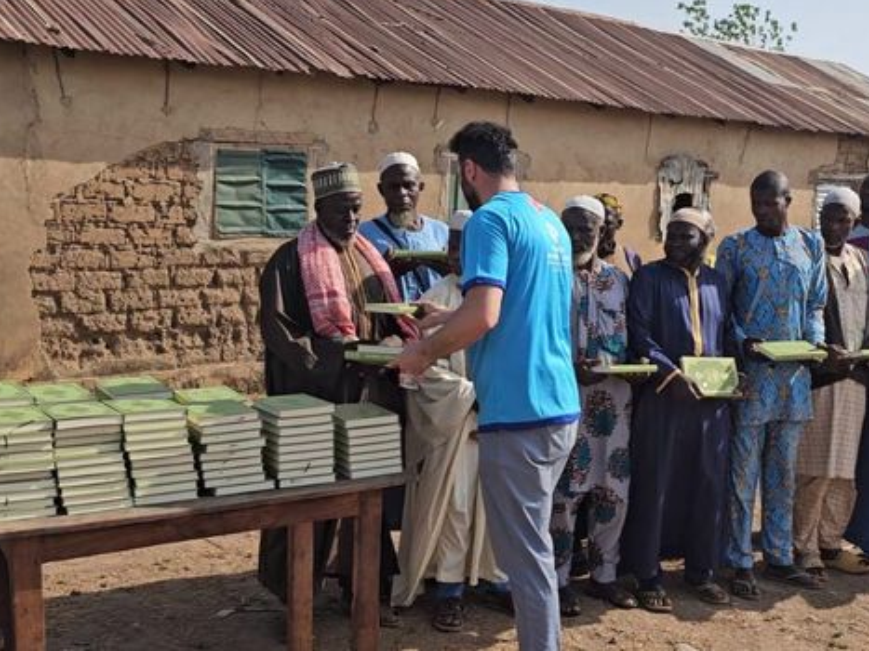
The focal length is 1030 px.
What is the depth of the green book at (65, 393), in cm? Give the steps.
Edges: (30, 394), (88, 389)
Real span: about 20.2 cm
Span in the image = sqrt((88 - 30)^2 + (394 - 389)^2) = 58 px
Depth = focal length * real span / span in the image = 1030 * 20.2 / 58 = 358.7 cm
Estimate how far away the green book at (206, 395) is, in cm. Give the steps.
Edges: (174, 399), (240, 393)
Real span: about 23.5 cm
Span in the image = sqrt((240 - 174)^2 + (399 - 393)^2) = 66 px
Depth = focal length * real span / span in the image = 1030 * 23.5 / 66 = 366.7 cm
